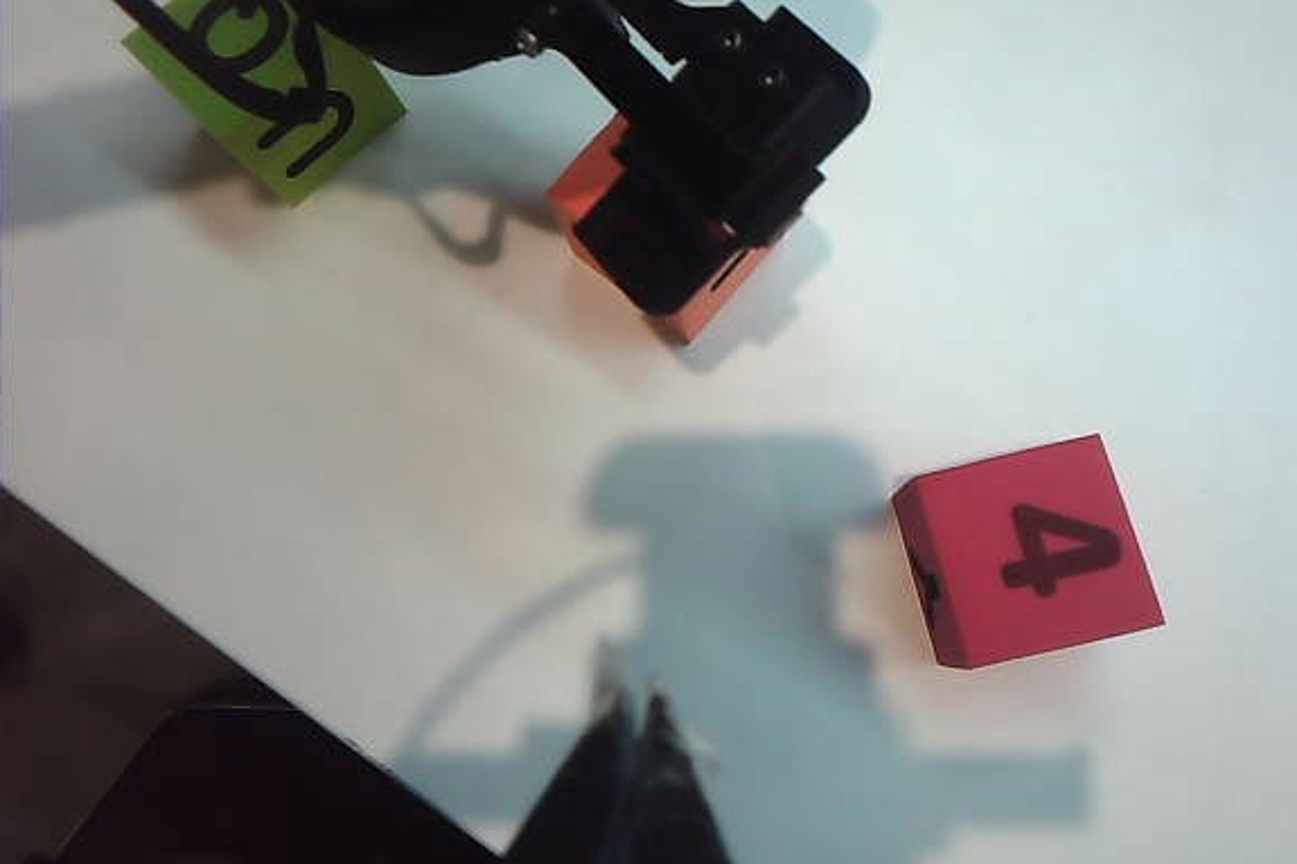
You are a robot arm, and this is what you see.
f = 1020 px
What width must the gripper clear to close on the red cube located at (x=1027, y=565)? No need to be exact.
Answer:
59mm
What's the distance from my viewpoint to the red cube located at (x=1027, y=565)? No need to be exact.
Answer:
262mm
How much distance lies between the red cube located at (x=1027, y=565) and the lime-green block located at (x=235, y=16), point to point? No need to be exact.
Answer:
279mm
